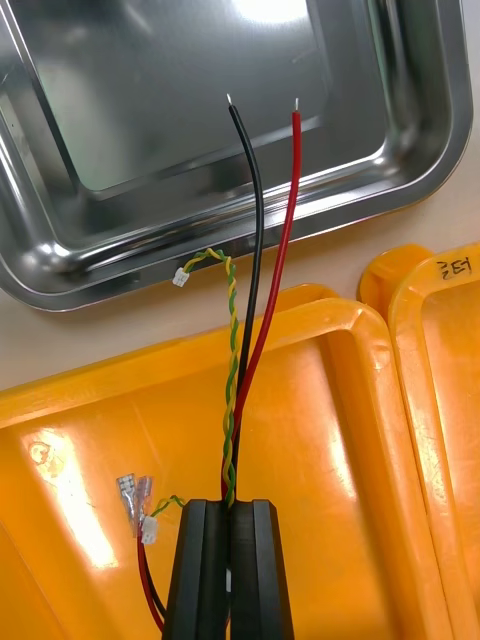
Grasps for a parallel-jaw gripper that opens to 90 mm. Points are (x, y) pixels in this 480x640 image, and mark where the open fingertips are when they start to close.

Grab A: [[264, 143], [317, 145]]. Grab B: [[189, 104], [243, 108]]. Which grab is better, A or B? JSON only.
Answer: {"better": "A", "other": "misses"}

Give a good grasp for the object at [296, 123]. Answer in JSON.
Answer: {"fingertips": [[266, 144], [315, 145]]}

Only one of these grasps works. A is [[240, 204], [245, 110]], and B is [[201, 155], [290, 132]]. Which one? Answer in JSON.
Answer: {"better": "A", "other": "blocked"}

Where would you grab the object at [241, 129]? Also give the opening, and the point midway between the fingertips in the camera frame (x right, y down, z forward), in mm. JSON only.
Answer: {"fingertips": [[227, 152], [265, 145]], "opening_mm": 20, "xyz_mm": [8, -89, 206]}

